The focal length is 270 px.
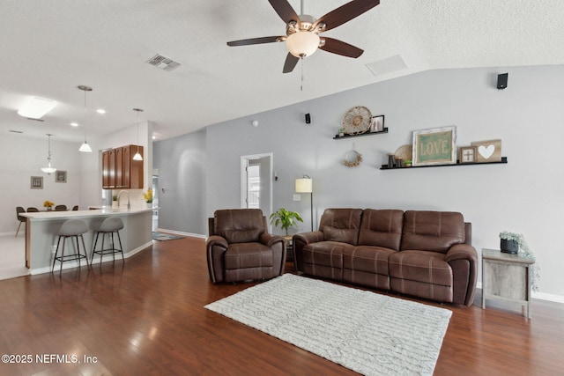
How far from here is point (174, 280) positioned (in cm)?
382

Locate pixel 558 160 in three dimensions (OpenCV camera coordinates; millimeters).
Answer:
(3187, -315, 3117)

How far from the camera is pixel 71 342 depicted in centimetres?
223

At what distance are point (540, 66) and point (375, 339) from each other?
3.67 metres

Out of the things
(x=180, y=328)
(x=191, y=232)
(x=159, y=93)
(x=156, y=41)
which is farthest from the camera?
(x=191, y=232)

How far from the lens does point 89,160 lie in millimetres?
8867

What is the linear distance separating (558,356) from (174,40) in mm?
4536

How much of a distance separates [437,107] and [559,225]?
1997mm

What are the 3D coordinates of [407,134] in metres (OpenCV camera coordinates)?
(1.90, -0.81, 4.09)

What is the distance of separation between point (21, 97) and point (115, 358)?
16.9 ft

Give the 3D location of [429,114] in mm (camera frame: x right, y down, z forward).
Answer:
(2134, -1057, 3906)

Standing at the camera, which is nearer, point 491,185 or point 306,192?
point 491,185

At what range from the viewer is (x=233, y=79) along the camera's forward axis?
4.10 metres

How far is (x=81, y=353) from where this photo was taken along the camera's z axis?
2080mm

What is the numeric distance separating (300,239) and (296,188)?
3.35ft

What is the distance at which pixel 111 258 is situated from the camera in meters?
4.98

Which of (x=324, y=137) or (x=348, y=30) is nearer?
(x=348, y=30)

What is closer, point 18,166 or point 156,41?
point 156,41

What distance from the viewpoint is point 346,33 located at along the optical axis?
2.90m

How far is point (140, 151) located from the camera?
6.40 metres

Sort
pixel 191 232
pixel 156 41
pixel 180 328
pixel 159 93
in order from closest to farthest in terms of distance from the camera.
pixel 180 328 → pixel 156 41 → pixel 159 93 → pixel 191 232

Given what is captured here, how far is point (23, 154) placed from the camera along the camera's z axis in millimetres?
8023

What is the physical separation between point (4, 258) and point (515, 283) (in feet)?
25.9
